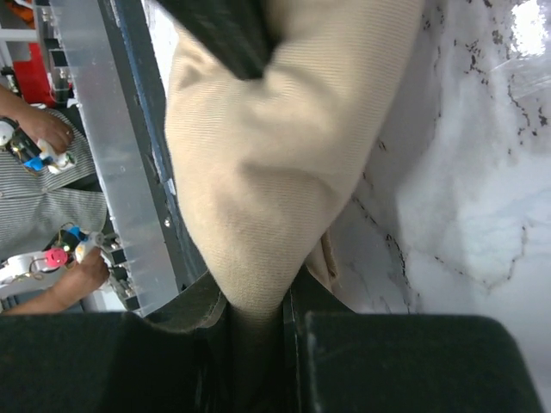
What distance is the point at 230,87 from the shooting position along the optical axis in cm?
9.4

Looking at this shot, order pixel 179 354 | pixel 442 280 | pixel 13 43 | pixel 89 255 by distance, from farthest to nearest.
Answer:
pixel 13 43
pixel 89 255
pixel 442 280
pixel 179 354

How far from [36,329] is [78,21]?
1.898 ft

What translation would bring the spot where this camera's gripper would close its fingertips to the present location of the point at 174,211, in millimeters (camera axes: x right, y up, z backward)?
(-95, 17, -182)

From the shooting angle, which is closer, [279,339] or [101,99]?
[279,339]

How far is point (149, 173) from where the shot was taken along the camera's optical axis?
0.369 metres

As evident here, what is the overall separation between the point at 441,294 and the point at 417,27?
3.16 inches

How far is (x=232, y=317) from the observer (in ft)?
0.297

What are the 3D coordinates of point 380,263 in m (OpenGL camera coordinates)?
(0.039, -0.021, -0.128)

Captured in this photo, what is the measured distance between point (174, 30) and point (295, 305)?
214 mm

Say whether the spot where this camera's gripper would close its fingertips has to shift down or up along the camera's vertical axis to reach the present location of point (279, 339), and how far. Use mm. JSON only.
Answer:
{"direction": "down", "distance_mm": 19}

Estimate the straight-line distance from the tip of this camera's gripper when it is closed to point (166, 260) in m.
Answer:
0.299

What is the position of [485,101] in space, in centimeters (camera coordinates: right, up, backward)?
(5.2, 2.7, -8.4)

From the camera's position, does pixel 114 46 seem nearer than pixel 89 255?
Yes

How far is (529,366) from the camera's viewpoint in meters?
0.092

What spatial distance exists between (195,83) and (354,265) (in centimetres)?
9.2

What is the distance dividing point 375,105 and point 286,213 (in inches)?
1.40

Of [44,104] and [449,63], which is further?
[44,104]

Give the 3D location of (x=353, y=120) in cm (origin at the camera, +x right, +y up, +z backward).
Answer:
(1.9, 2.2, -8.3)

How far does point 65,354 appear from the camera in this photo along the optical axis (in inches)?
1.25

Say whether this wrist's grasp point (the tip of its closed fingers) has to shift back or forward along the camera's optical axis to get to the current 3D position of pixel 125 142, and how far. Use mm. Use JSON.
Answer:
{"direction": "forward", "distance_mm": 278}

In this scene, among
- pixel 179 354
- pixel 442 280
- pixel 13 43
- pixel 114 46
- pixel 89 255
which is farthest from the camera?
pixel 13 43

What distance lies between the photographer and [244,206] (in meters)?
0.085

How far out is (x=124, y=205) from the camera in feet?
1.843

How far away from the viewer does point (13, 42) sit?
72.29 inches

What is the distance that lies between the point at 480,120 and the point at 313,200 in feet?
0.156

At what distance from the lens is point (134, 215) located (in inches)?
20.22
